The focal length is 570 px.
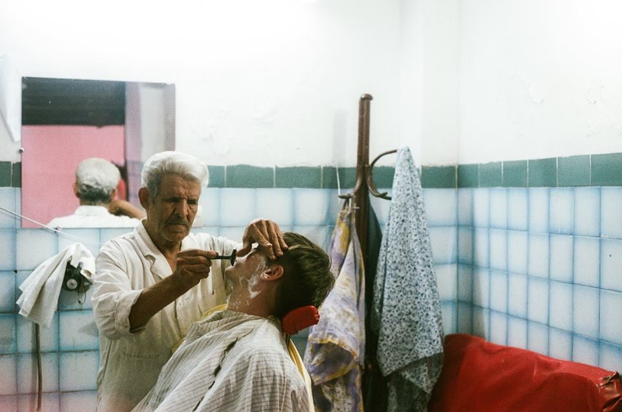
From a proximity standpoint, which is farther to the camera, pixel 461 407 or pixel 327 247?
pixel 327 247

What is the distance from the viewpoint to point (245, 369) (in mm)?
1486

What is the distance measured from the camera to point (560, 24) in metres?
2.11

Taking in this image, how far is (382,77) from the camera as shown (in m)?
2.74

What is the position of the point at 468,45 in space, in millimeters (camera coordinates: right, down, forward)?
(732, -747, 2646)

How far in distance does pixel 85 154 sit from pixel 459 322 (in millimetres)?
1851

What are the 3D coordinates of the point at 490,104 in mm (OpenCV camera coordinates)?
(790, -447, 2504)

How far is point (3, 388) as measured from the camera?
91.0 inches

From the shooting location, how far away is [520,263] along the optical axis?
2320 millimetres

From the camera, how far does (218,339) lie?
165 centimetres

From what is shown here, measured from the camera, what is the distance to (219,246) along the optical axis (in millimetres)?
2205

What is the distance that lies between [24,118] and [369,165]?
1.46 metres

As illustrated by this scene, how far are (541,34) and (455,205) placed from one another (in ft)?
2.86

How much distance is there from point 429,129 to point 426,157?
13 centimetres

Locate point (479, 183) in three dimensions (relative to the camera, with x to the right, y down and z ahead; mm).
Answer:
(766, -104, 2576)

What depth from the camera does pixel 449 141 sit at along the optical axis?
271 cm

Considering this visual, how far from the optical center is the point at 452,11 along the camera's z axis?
2.68m

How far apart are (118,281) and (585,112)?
5.57ft

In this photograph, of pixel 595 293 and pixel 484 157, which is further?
pixel 484 157

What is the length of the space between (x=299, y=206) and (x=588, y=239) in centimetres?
120
